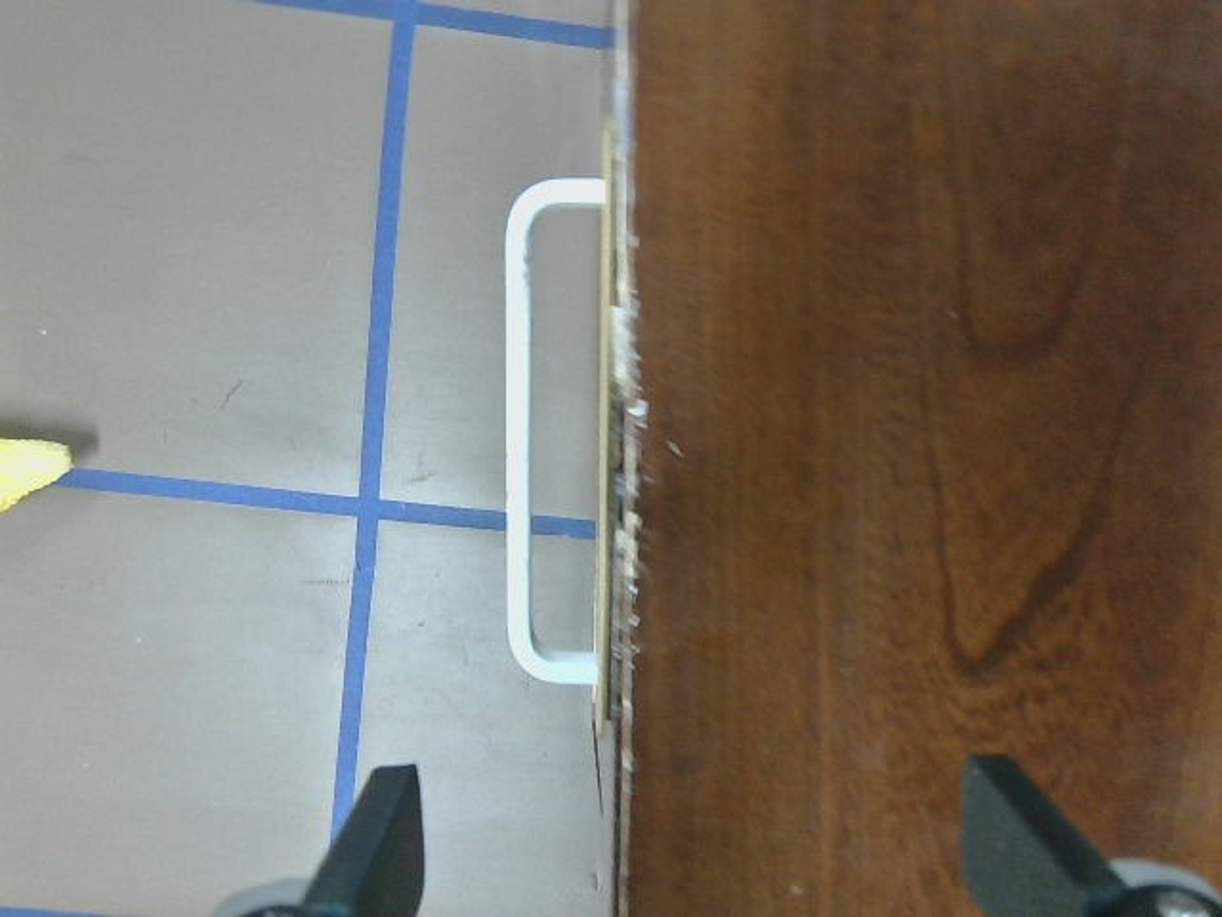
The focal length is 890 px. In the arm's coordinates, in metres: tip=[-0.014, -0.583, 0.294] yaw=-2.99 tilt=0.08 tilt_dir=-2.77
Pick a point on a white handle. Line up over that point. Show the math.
White handle: pixel (558, 667)
Spot straight below the gripper: (639, 637)
Offset right in the picture ≈ -0.023 m
Offset up in the picture ≈ -0.041 m
Picture right, in the arm's axes = (cos(yaw), sin(yaw)) = (cos(-2.99), sin(-2.99)) = (-0.989, -0.151)
Picture up, in the arm's axes = (-sin(yaw), cos(yaw)) = (0.151, -0.989)
Move = offset right × picture right + offset up × picture up = -0.023 × (-0.989, -0.151) + (-0.041) × (0.151, -0.989) = (0.017, 0.044) m
Target = tip + move = (-0.014, -0.583) + (0.017, 0.044) = (0.003, -0.539) m
Distance to move = √(0.017² + 0.044²) = 0.047 m
Lined up to begin with (within 0.02 m)? 0.047 ≥ 0.02, so no
